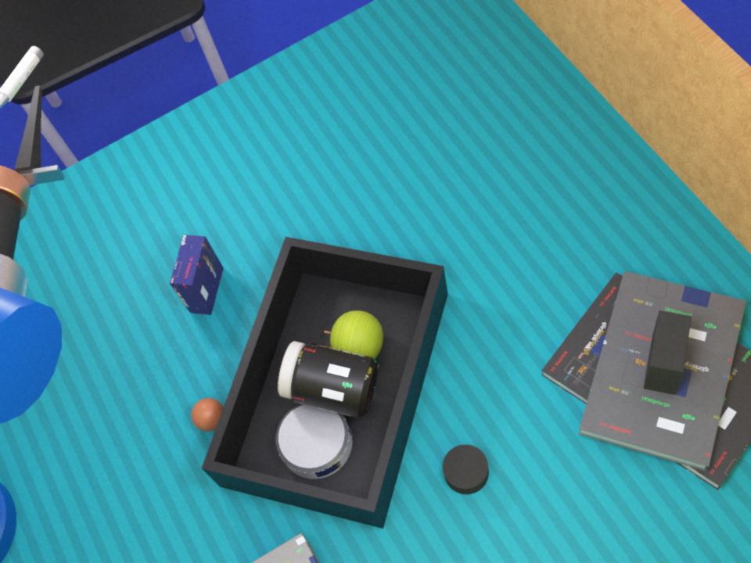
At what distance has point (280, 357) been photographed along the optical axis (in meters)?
1.222

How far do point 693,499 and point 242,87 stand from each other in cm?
82.4

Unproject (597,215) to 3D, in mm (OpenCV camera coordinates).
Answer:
(281, -84, 1256)

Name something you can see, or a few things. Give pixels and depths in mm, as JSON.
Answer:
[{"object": "box", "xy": [196, 274], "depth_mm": 1204}, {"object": "book", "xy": [626, 363], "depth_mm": 1127}]

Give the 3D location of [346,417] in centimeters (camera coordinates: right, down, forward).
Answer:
(-3.5, 16.1, 117.5)

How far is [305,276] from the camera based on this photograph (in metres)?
1.270

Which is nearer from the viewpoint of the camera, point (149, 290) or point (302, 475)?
point (302, 475)

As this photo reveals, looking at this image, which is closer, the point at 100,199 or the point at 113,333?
the point at 113,333

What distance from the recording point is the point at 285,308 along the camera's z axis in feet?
4.050

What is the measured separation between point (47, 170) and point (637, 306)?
0.667m

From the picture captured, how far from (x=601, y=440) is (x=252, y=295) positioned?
468 millimetres

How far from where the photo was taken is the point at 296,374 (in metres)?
1.104

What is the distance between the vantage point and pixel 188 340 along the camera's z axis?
1.254 meters

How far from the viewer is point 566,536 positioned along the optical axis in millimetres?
1081

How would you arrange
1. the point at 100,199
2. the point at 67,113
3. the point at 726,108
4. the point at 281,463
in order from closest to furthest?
the point at 726,108 < the point at 281,463 < the point at 100,199 < the point at 67,113

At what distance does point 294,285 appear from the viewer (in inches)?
49.22

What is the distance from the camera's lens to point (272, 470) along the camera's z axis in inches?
45.56

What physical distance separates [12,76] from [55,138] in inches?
43.58
